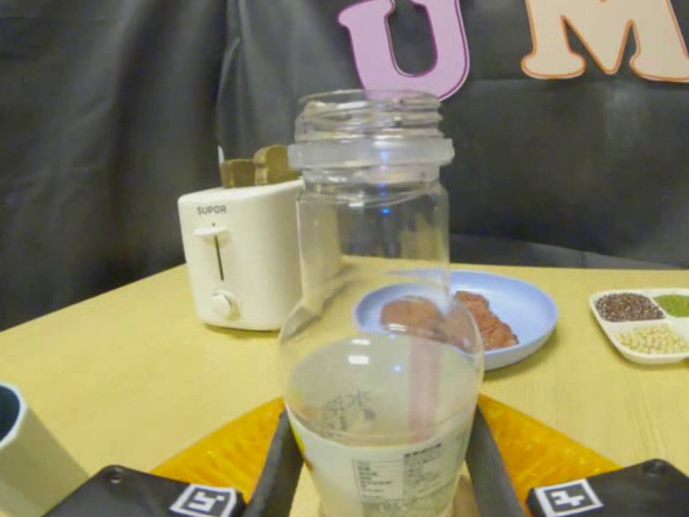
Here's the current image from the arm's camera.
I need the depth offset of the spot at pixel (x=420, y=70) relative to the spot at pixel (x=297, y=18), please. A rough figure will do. -10 cm
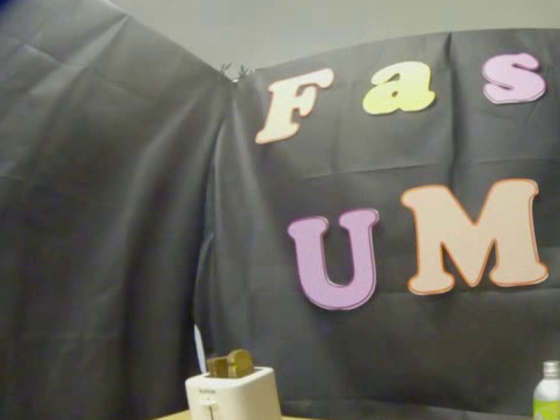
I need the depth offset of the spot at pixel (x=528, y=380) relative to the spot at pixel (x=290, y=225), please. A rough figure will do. -55 cm
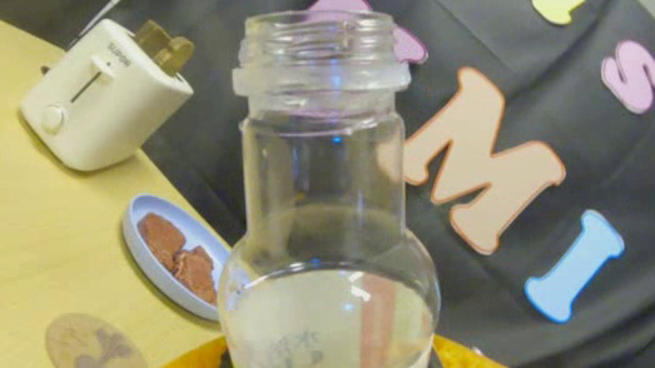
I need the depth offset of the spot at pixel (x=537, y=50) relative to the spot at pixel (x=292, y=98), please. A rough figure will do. 79 cm
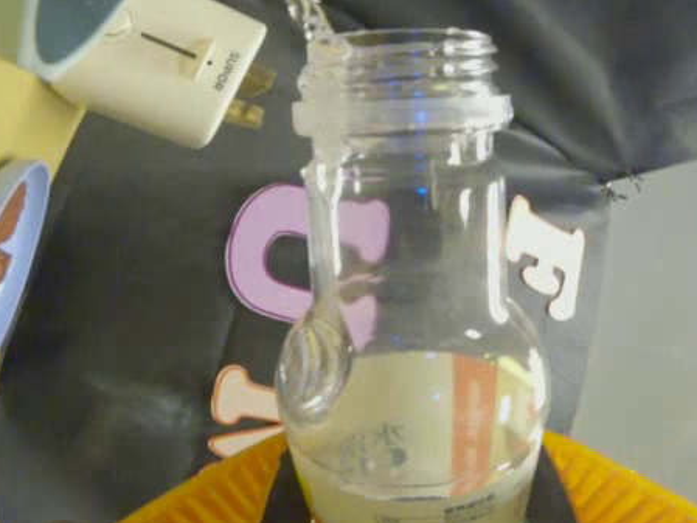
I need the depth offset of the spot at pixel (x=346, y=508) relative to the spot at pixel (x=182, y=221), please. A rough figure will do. -76 cm
